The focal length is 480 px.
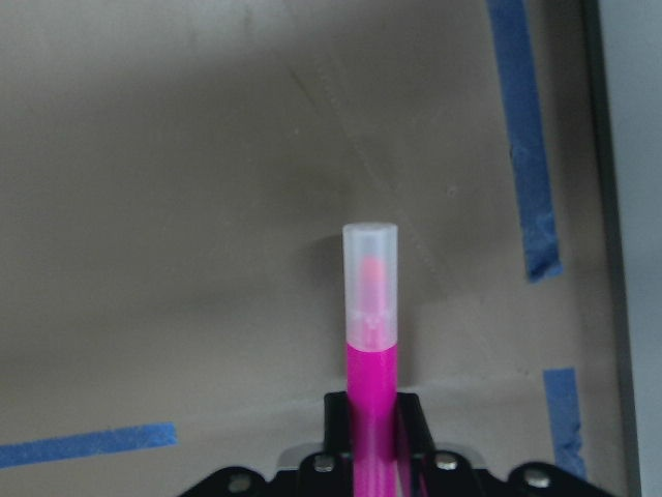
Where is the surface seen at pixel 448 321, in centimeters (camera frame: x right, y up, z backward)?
(3.8, -2.4, -15.9)

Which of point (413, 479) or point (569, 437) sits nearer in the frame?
point (413, 479)

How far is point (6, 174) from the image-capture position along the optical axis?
0.164 meters

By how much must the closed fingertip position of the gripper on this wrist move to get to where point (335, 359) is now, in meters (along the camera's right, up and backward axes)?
(-0.012, 0.020, -0.006)

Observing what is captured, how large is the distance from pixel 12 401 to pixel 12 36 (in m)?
0.133

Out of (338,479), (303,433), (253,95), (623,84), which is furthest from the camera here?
(303,433)

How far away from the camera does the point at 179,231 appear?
0.162 meters

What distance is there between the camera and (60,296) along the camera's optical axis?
17.2 centimetres

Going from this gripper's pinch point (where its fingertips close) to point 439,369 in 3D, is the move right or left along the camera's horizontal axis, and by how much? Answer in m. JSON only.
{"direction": "right", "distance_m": 0.023}

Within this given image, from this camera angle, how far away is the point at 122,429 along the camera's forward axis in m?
0.183

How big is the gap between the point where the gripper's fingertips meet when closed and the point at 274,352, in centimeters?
4.0

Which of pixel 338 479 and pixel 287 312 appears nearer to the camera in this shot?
pixel 338 479

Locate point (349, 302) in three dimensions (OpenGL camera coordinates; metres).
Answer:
(0.005, -0.016, -0.145)

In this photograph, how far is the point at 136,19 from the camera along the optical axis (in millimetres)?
147

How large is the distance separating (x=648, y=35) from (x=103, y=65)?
0.518 feet

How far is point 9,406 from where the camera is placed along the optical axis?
186 millimetres

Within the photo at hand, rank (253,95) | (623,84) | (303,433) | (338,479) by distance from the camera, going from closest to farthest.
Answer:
(338,479) < (623,84) < (253,95) < (303,433)

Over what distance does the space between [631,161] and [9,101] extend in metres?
0.192

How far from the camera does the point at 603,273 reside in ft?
0.492

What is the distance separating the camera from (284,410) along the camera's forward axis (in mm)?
173

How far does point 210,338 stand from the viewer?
170 mm

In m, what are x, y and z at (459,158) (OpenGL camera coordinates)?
(0.039, 0.028, -0.147)

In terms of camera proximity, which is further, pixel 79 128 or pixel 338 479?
pixel 79 128

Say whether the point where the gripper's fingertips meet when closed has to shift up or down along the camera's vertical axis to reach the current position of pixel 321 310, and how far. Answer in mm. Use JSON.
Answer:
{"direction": "up", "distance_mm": 37}

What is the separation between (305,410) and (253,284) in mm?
50

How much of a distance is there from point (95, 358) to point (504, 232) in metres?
0.151
